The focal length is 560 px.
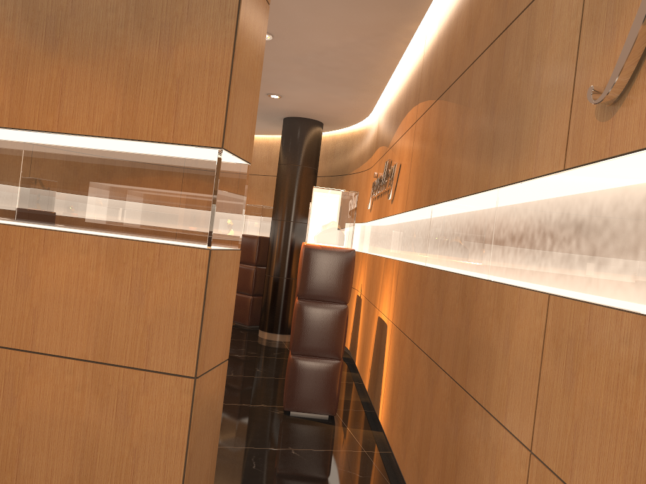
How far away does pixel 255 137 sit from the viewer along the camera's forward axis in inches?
404

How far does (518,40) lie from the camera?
2.37 m

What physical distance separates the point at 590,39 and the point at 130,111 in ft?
5.60

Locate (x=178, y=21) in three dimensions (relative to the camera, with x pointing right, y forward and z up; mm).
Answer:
(-583, 2254, 888)

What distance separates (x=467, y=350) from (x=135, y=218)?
157 cm

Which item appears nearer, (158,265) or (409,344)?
(158,265)

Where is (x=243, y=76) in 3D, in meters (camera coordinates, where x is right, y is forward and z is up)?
(-0.33, 2.36, 0.70)

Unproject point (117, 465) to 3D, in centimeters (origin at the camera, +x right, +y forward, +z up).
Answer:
(-83, 226, -90)

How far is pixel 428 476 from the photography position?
299 cm

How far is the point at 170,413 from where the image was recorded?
7.32ft

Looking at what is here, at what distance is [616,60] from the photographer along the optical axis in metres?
1.57

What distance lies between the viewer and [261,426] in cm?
447

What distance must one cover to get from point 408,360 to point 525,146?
6.69 feet

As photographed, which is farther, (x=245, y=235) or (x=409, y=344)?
(x=245, y=235)

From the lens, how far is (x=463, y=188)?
295 centimetres

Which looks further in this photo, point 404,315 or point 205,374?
point 404,315

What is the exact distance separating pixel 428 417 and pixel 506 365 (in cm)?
116

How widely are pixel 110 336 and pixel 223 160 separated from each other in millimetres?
852

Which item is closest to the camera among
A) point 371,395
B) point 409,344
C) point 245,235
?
point 409,344

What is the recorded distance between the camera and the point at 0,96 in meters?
2.37

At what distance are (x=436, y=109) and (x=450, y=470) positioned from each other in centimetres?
234

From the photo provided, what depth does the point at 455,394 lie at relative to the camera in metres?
2.68

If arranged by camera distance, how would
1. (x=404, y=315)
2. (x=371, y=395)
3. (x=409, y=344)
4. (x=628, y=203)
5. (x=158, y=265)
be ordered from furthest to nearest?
(x=371, y=395) > (x=404, y=315) > (x=409, y=344) > (x=158, y=265) > (x=628, y=203)
